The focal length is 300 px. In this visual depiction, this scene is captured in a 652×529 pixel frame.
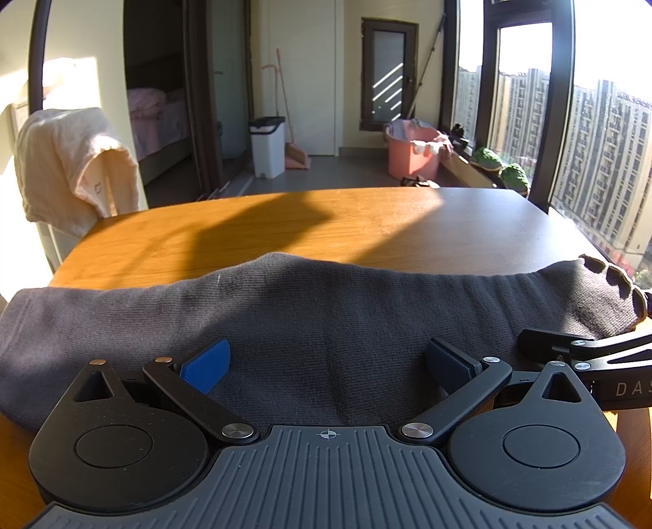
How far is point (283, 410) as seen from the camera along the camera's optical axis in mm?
123

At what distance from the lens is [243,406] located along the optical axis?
4.86 inches

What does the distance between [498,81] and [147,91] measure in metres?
2.119

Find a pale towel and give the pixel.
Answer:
(69,163)

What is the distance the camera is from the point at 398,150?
6.028 feet

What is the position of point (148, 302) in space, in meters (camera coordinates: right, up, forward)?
(-0.116, -0.022, 0.176)

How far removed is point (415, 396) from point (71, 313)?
0.221 m

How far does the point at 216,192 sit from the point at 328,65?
130.9cm

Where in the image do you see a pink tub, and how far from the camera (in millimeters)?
(412, 153), 1741 millimeters

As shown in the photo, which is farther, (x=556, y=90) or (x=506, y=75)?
(x=506, y=75)

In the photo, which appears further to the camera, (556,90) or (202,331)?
(556,90)

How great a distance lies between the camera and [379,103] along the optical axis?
2.161 meters

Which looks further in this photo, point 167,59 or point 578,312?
point 167,59

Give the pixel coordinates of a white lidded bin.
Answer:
(267,147)

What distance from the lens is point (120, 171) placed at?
0.322 meters

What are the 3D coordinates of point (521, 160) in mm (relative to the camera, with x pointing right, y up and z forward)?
(1048, 582, 1312)

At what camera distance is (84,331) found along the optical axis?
14.8 cm

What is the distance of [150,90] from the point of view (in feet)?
4.693

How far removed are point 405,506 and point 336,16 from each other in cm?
254.8

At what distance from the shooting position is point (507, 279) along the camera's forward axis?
0.188m
